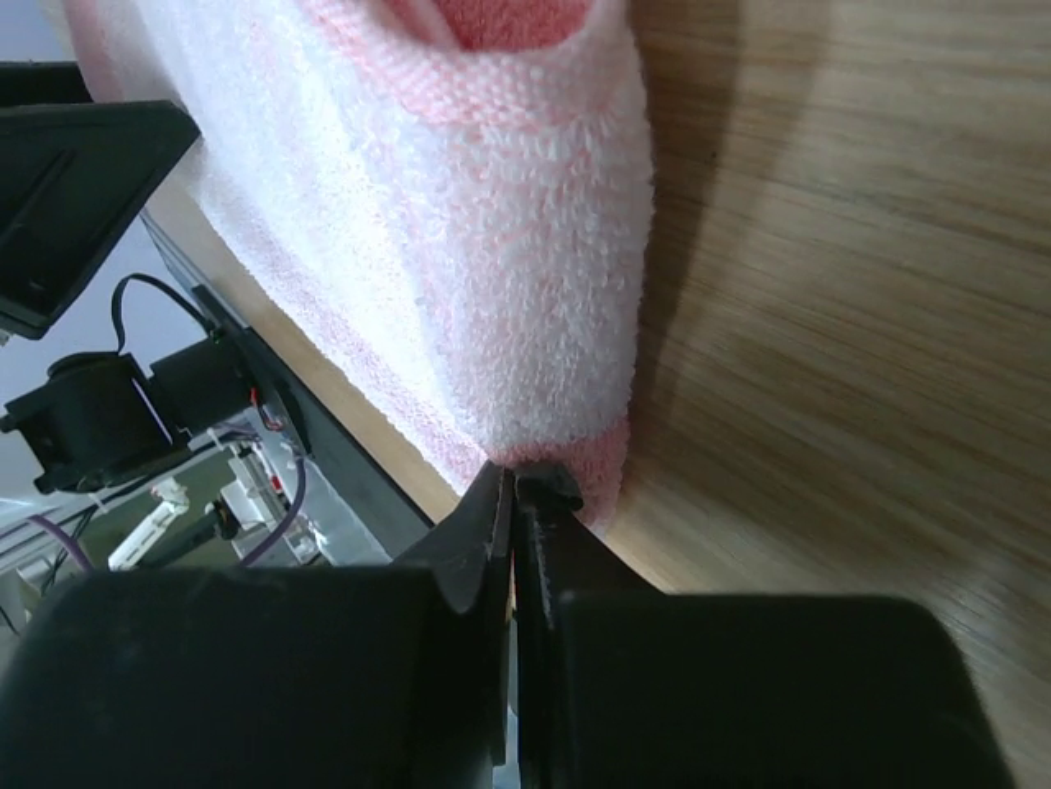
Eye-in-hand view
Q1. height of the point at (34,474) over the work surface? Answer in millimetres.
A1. It's 158 millimetres up.

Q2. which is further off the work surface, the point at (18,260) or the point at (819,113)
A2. It's the point at (18,260).

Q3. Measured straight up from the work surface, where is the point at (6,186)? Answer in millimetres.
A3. It's 73 millimetres up.

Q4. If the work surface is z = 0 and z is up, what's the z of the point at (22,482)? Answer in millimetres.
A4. Its height is 165 millimetres.

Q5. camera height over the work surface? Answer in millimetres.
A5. The camera is at 64 millimetres.

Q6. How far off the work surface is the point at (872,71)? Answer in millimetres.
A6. It's 0 millimetres up.

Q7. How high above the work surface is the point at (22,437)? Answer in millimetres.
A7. It's 153 millimetres up.

